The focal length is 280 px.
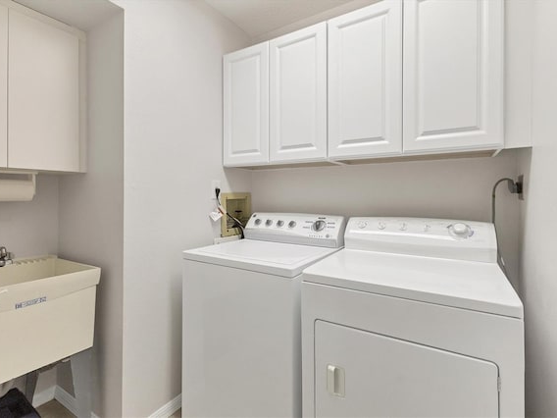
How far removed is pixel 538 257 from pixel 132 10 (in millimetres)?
2164

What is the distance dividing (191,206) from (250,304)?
2.64 feet

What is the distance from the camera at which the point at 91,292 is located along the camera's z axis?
1.46 metres

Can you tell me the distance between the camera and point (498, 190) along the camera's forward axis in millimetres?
1496

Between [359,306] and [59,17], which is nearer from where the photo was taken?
[359,306]

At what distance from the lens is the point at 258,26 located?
2142 millimetres

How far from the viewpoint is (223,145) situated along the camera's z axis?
203 centimetres

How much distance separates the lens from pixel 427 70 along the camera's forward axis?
1.33 meters

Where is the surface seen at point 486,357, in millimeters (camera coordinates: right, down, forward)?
(628, 447, 846)

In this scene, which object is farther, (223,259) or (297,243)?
(297,243)

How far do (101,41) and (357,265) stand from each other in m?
1.78

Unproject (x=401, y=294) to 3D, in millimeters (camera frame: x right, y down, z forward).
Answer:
(423, 294, 969)

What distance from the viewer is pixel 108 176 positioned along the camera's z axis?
1.54 meters

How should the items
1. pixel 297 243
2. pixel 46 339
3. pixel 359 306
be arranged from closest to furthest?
1. pixel 359 306
2. pixel 46 339
3. pixel 297 243

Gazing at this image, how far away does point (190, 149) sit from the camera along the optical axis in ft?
5.91

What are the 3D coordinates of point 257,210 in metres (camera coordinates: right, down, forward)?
(-0.17, 0.01, 2.32)

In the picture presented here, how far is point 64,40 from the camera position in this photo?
159 centimetres

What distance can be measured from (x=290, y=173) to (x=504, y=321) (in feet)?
5.13

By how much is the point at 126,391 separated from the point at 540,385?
184 cm

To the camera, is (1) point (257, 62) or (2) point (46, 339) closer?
(2) point (46, 339)

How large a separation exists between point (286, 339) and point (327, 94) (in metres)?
1.29

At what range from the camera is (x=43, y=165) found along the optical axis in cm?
151

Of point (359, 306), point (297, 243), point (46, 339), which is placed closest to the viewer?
point (359, 306)
